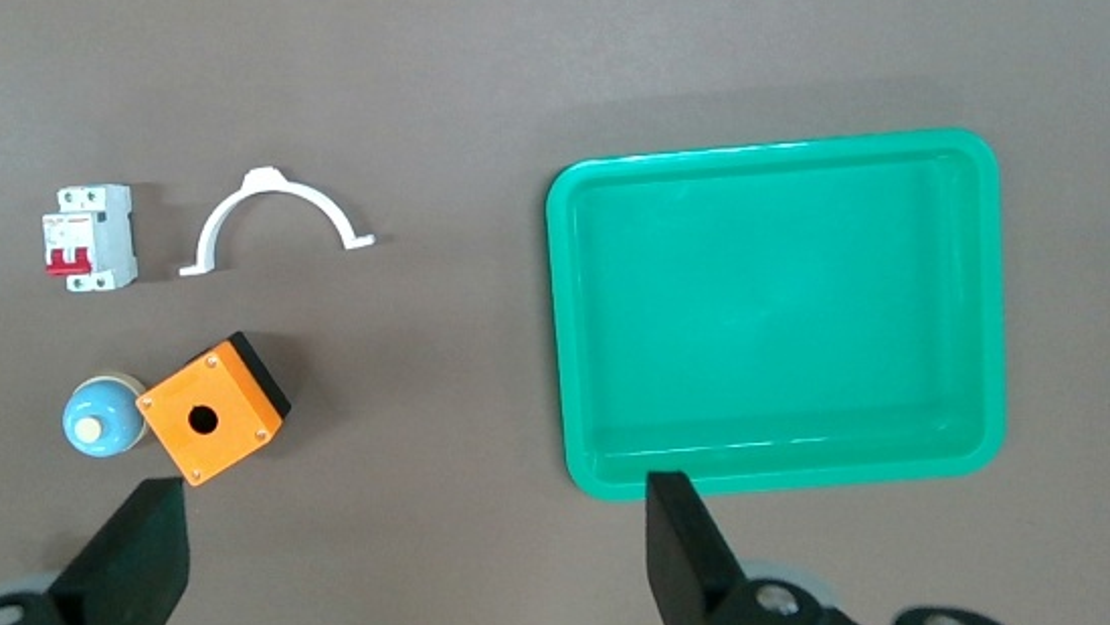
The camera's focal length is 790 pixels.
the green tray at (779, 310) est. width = 32.9 centimetres.
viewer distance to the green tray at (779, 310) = 60.9 centimetres.
